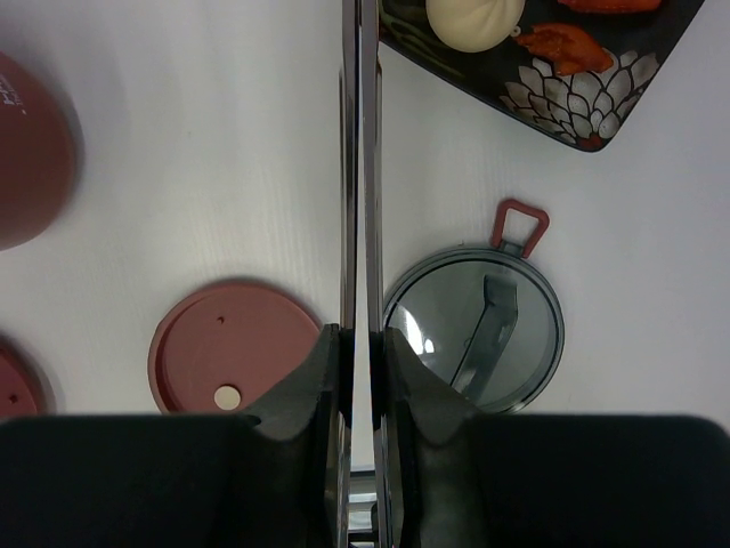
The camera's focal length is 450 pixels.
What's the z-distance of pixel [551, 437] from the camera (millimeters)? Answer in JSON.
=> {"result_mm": 33}
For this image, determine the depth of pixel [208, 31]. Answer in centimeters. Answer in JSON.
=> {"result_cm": 29.7}
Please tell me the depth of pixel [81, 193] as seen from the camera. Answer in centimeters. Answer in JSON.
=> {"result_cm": 32.9}
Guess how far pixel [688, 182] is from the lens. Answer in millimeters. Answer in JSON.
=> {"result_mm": 316}
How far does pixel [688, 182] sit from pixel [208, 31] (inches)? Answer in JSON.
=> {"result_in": 13.8}
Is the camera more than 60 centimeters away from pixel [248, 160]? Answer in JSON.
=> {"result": false}
